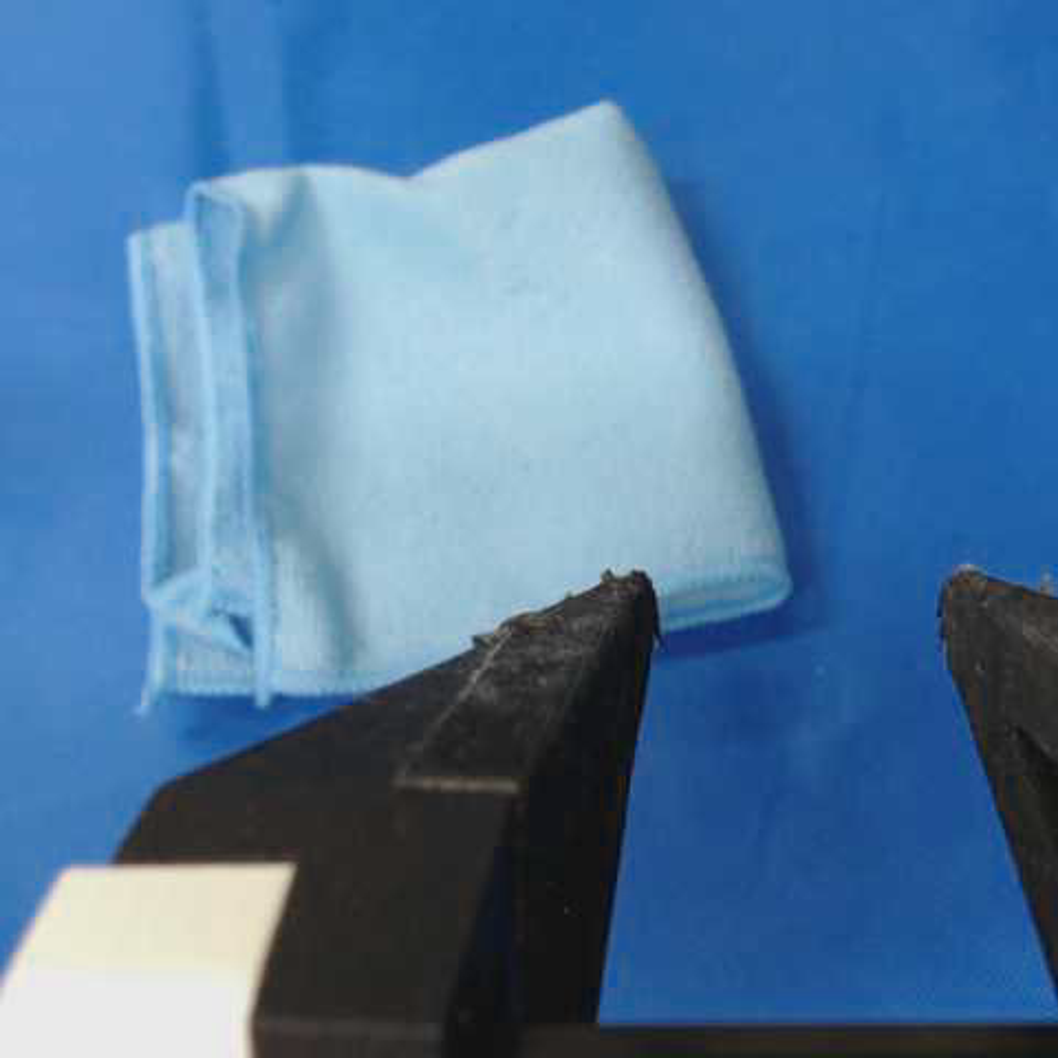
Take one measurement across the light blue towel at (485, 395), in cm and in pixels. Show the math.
True span ≈ 14.7 cm
Edges: (145, 461), (727, 349)
Span in pixels = √((727 - 145)² + (461 - 349)²) = 593 px
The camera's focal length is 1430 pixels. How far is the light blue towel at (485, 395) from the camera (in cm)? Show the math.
Distance from the camera = focal length × true span / span in pixels = 1430 × 14.7 / 593 = 35.4 cm
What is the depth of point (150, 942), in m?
0.072
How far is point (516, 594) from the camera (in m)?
0.340
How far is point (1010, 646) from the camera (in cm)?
13.1
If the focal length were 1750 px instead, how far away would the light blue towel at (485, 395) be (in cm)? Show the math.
Distance from the camera = focal length × true span / span in pixels = 1750 × 14.7 / 593 = 43.4 cm
